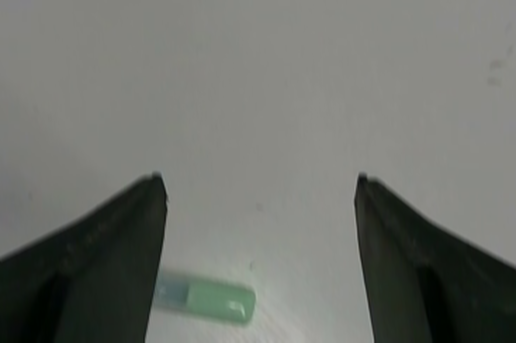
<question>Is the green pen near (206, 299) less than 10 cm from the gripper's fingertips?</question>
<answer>No.</answer>
